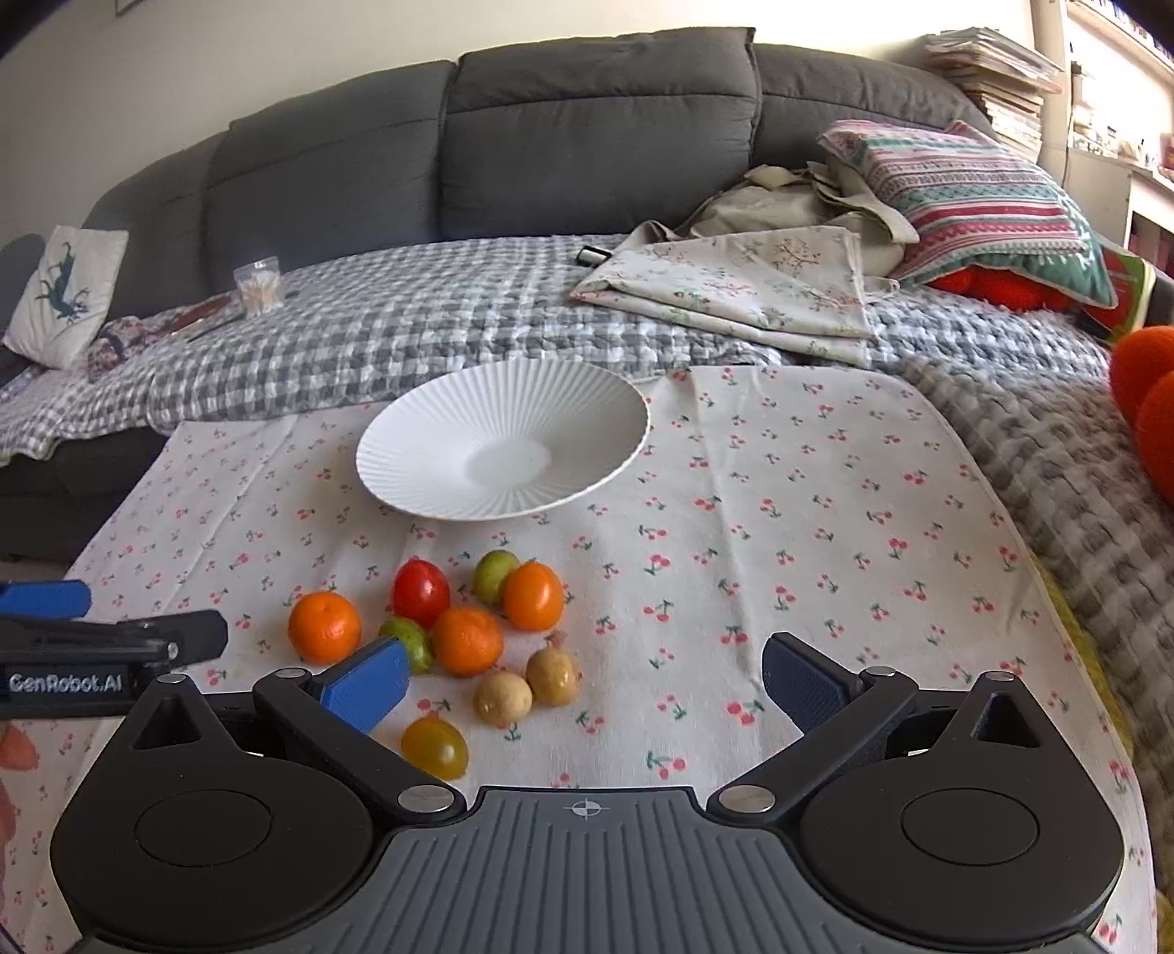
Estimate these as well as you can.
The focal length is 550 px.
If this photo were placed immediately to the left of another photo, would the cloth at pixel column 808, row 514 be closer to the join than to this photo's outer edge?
yes
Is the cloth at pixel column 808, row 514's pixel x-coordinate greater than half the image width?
yes
